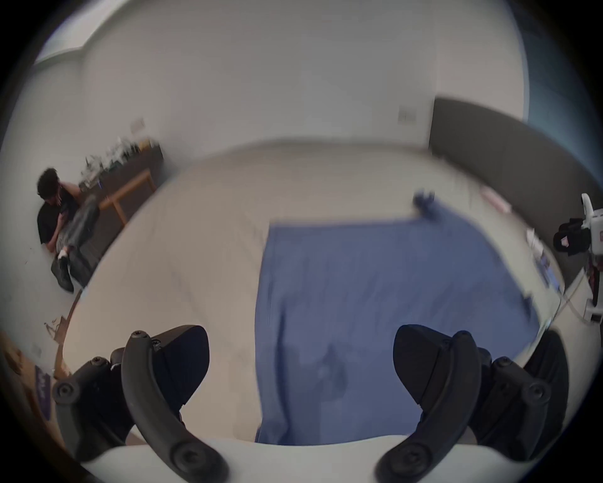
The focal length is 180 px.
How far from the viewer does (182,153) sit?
3.635 ft

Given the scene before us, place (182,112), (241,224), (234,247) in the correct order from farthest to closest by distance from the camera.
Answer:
1. (182,112)
2. (241,224)
3. (234,247)

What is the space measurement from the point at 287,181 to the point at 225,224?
1.028 feet

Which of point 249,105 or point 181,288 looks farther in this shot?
point 249,105

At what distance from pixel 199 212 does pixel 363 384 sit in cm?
66.5

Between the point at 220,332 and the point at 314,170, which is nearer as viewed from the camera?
the point at 220,332

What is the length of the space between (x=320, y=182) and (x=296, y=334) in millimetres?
547

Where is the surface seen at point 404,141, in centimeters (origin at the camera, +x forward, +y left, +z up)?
(116.9, -85.5, 83.9)

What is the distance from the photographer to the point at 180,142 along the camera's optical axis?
104.5 cm

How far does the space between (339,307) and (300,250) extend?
0.159 meters

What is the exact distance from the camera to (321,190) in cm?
60.7

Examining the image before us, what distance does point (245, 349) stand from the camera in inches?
9.75

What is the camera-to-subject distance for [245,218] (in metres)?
0.508

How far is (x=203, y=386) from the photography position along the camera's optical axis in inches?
7.60

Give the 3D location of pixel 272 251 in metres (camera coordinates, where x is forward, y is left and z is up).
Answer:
(0.404, 0.067, -0.021)

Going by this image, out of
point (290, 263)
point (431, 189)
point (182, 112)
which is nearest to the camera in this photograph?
point (290, 263)

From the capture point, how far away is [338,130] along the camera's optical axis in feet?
3.711

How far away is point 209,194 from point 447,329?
85.4cm

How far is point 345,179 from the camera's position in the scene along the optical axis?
2.209 ft

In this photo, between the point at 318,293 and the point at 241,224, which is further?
the point at 241,224

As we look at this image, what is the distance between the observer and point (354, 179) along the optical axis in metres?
0.668

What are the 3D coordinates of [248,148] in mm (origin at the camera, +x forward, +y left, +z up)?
(1156, 387, 684)

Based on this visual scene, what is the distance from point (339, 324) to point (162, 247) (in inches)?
20.95
